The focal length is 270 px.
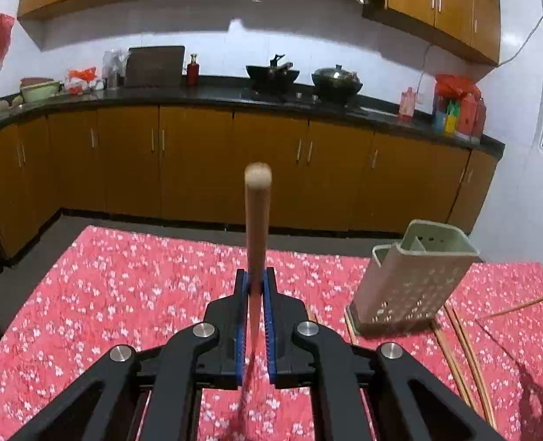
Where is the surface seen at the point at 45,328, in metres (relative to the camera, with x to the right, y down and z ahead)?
(-0.271, 0.138, 0.223)

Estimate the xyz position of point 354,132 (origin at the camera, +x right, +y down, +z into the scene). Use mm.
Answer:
(438, -453, 1316)

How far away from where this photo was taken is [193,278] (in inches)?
14.25

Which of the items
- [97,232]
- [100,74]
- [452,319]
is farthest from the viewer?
[100,74]

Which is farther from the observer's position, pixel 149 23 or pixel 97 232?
pixel 149 23

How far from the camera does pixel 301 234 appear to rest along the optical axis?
1.656 meters

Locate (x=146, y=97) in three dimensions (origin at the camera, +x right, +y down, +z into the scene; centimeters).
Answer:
(-62.3, -61.6, 114.9)

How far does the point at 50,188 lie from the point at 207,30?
1.435 meters

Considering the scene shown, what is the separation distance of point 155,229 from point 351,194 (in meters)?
1.156

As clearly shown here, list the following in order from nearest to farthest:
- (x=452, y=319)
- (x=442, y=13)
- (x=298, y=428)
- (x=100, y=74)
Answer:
1. (x=298, y=428)
2. (x=452, y=319)
3. (x=442, y=13)
4. (x=100, y=74)

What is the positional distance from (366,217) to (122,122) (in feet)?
4.905

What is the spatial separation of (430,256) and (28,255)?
173.1cm

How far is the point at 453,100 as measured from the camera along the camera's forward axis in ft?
5.262

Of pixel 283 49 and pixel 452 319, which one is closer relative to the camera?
pixel 452 319

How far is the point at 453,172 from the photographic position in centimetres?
147.5

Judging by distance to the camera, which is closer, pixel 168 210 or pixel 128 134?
pixel 128 134

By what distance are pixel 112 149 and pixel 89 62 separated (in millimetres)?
932

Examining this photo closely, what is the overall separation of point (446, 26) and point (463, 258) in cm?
184.9

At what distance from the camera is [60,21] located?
115.8cm

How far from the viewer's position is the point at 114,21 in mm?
1280

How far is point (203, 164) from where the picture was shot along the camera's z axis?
1.340m

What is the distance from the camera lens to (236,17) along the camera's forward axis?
1.402m

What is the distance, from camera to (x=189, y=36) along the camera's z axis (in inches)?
56.53
